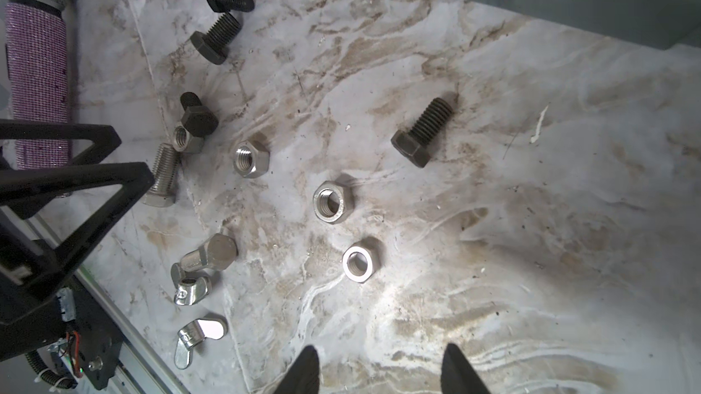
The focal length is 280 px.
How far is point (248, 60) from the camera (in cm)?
21.6
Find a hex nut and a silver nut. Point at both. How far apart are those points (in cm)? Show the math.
Hex nut: pixel (186, 144), depth ≈ 22.9 cm
Silver nut: pixel (250, 156), depth ≈ 21.0 cm
Difference across the image ≈ 6.2 cm
Depth difference = 22.9 - 21.0 = 1.9 cm
Total distance = √(difference across the image² + depth difference²) = √(6.2² + 1.9²) = 6.5 cm
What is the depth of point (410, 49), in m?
0.167
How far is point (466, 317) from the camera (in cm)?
16.0
